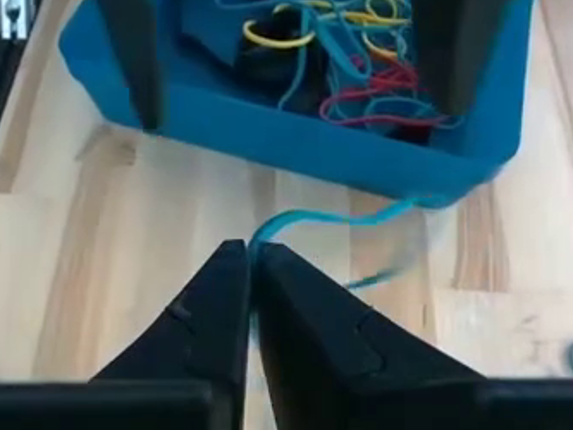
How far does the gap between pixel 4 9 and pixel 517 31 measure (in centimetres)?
34.3

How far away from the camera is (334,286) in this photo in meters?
0.09

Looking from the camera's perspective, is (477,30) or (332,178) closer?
(477,30)

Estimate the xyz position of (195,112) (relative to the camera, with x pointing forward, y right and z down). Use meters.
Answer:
(0.311, -0.052, -0.058)

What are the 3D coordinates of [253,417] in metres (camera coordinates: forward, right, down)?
(0.285, -0.017, 0.100)

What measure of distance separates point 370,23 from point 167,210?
0.19 m

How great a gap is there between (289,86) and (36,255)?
0.19 meters

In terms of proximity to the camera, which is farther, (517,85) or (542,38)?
(542,38)

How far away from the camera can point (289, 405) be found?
0.09 metres

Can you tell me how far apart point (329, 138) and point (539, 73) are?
0.18m

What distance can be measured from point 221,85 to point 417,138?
0.13 metres

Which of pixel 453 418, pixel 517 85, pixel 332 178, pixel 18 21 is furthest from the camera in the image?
pixel 18 21

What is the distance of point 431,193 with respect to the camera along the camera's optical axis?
321mm

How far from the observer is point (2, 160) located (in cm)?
33.8

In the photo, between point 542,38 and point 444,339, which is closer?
point 444,339

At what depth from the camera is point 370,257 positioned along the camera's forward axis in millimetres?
327

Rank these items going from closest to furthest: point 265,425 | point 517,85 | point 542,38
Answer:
point 265,425 < point 517,85 < point 542,38

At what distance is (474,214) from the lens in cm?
34.3

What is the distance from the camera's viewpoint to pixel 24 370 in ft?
0.93

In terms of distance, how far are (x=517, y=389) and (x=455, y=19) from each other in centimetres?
8.0

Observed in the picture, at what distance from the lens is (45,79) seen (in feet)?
1.21

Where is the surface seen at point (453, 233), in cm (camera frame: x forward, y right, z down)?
(33.7, 9.4, 1.0)

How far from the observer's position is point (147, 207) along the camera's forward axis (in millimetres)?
331
